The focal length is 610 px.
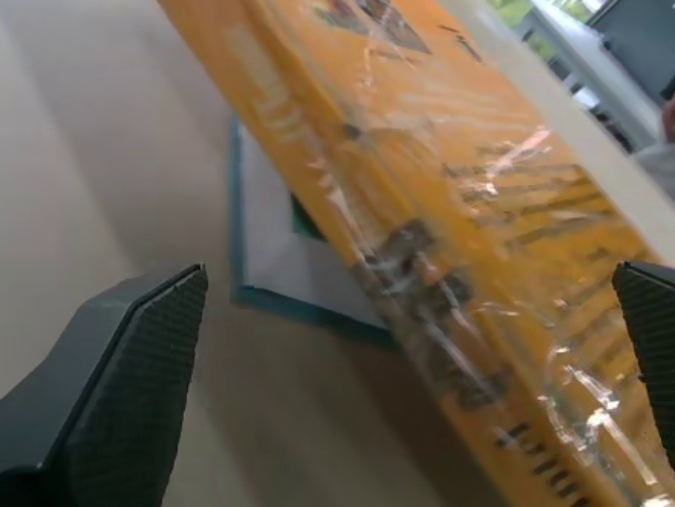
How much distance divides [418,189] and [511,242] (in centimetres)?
3.3

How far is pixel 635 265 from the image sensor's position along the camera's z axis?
99 mm

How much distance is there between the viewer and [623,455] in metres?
0.135

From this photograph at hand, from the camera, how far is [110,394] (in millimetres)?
66

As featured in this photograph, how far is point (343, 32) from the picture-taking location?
17.6cm

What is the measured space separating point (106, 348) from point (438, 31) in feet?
0.705

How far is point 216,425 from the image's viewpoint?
0.466 ft

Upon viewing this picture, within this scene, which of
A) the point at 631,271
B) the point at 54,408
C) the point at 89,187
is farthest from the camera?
the point at 89,187

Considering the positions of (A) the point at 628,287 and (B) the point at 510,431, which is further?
(B) the point at 510,431

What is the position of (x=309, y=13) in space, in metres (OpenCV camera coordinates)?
(-0.008, -0.068, 0.167)

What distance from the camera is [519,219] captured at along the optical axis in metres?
0.179

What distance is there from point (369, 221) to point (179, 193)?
0.071 meters

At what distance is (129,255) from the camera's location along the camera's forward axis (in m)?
0.161

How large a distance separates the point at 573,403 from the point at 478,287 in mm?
34

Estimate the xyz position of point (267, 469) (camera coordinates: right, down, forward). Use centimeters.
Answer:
(-1.6, 5.1, 14.2)

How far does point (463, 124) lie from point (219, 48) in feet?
0.275

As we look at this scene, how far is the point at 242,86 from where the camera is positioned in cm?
15.4

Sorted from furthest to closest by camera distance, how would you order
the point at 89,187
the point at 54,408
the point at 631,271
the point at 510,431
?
the point at 89,187 > the point at 510,431 > the point at 631,271 > the point at 54,408

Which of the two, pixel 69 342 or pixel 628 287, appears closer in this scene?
pixel 69 342

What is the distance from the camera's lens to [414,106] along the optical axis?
6.94 inches

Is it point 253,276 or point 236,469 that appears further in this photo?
point 253,276

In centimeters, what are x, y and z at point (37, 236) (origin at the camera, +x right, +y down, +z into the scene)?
(-7.3, -0.4, 14.8)

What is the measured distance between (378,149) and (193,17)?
6.3 centimetres
